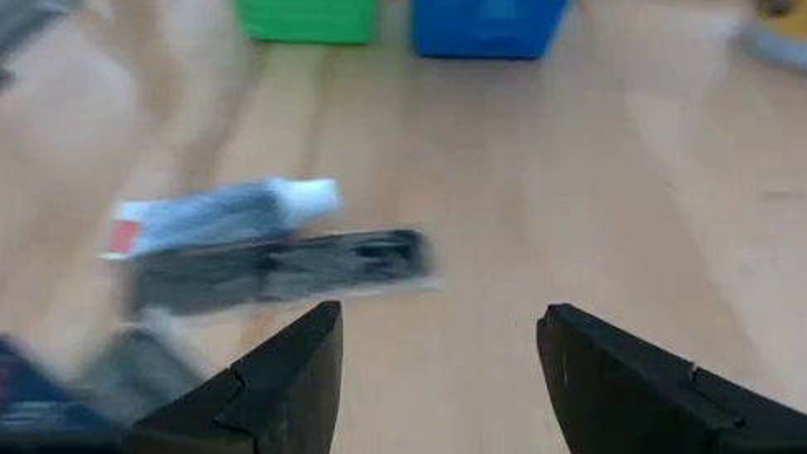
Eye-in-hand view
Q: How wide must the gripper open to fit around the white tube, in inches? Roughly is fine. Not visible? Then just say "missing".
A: 1 in
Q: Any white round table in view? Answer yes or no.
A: no
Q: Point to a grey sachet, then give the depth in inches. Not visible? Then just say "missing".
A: (277,264), 9 in
